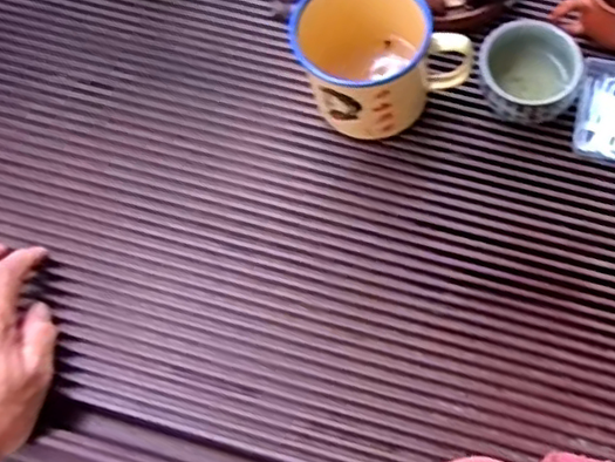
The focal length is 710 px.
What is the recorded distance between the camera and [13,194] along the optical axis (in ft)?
1.936

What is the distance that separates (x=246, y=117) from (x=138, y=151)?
8.6 centimetres

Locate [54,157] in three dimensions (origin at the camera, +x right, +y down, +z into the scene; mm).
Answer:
(-187, -59, 593)

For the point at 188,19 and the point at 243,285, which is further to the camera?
the point at 188,19

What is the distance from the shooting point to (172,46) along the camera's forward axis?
0.625 m

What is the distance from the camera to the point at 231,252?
1.802 feet

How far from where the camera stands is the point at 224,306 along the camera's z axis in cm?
53.8

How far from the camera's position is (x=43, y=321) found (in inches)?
20.60

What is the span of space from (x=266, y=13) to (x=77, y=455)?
0.358m

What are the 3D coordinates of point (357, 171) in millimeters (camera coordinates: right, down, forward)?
(41, -47, 555)

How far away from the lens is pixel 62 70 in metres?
0.639

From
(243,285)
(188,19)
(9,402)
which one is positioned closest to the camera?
(9,402)

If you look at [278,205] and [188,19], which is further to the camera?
[188,19]

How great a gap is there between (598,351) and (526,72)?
21.6 centimetres

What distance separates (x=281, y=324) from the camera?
0.528 metres

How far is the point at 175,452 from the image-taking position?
1.686 feet

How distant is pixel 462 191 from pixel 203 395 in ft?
0.767

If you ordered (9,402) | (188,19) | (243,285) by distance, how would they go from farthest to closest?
(188,19) > (243,285) > (9,402)

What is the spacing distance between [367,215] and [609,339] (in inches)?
7.92

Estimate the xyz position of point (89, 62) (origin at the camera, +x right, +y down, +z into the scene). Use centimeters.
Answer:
(-17.8, -14.5, 64.1)

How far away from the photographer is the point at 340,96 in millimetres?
499

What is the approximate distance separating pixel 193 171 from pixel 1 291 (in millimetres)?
148
